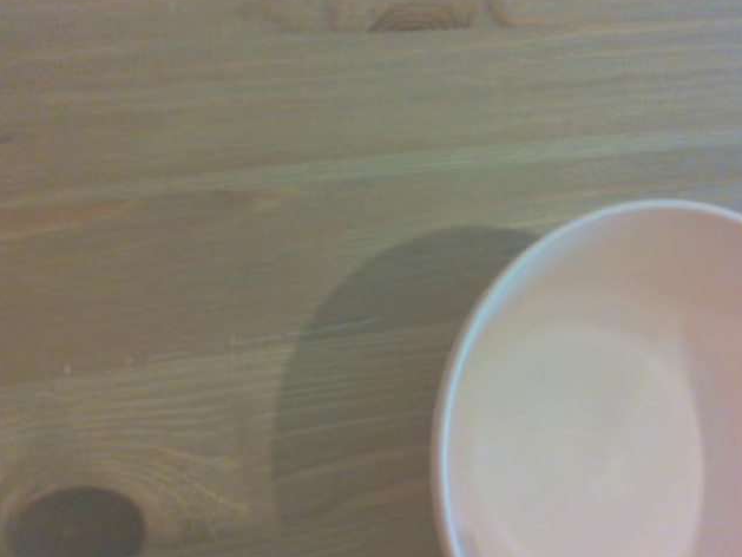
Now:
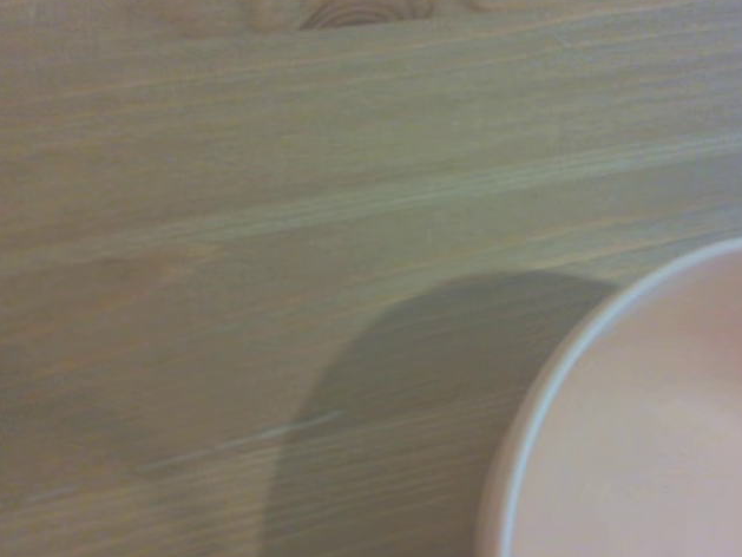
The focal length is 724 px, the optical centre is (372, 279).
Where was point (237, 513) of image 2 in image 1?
[303, 379]
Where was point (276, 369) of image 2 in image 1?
[336, 280]
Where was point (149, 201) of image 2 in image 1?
[251, 150]
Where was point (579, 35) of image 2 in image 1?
[583, 48]
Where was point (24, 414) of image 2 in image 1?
[157, 294]
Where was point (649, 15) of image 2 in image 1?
[640, 36]
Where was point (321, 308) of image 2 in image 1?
[371, 239]
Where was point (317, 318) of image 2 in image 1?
[368, 245]
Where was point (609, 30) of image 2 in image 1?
[607, 45]
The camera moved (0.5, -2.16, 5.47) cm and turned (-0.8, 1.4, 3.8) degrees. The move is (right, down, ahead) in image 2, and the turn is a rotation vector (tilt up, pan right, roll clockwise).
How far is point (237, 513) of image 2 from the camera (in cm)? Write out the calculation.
Same point in image 1: (303, 379)
Lens distortion: small
Corrected for the turn = (303, 379) rotated by (0.8, -1.4, -3.8) degrees = (292, 374)
Shift in y = 374 − 513 = -139 px
Pixels from centre = 374 − 279 = 95 px
Depth = (focal length × move down − pixels from centre × move ahead) / shift = (724 × (-2.16) − 95 × 5.47) / (-139) = (-1563.84 − 519.65) / (-139) = -2083.49 / (-139) = 15.0 cm
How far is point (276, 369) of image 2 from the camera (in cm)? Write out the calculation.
Same point in image 1: (336, 280)
Lens distortion: small
Corrected for the turn = (336, 280) rotated by (0.8, -1.4, -3.8) degrees = (318, 273)
Shift in y = 273 − 369 = -96 px
Pixels from centre = 273 − 279 = -6 px
Depth = (focal length × move down − pixels from centre × move ahead) / shift = (724 × (-2.16) − (-6) × 5.47) / (-96) = (-1563.84 − (-32.82)) / (-96) = -1531.02 / (-96) = 15.9 cm
